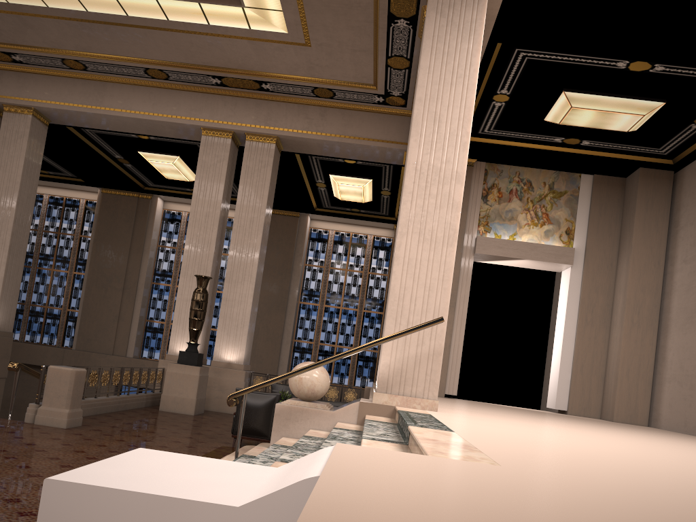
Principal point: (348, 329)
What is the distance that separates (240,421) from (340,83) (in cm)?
897

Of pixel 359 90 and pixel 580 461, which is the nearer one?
pixel 580 461

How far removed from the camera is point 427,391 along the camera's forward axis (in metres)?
6.80

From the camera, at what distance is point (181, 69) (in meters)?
13.0

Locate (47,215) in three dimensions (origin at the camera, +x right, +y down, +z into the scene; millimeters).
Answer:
(-10757, -4109, 21466)

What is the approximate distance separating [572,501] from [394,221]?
1853 cm

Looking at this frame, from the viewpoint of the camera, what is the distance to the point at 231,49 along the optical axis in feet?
39.3

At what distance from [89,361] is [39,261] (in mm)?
4424

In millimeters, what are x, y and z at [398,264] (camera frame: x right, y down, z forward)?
(585, -751, 6915)

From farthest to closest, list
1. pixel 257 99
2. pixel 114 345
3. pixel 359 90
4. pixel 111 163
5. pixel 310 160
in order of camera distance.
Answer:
pixel 114 345, pixel 111 163, pixel 310 160, pixel 257 99, pixel 359 90

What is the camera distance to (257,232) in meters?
13.6

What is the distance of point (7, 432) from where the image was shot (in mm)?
7216

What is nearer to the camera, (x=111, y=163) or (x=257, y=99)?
(x=257, y=99)

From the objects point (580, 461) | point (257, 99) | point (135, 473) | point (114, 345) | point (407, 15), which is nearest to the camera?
point (135, 473)

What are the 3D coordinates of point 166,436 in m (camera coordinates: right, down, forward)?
(-2.62, 1.53, 8.64)

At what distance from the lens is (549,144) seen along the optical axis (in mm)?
12477

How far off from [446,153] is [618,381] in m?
7.62

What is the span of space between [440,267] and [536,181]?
7.77 m

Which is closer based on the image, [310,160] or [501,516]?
[501,516]

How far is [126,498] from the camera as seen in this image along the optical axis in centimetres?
200

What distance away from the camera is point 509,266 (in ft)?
67.9

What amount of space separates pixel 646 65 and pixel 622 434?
5.73 m

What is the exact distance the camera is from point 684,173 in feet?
40.3
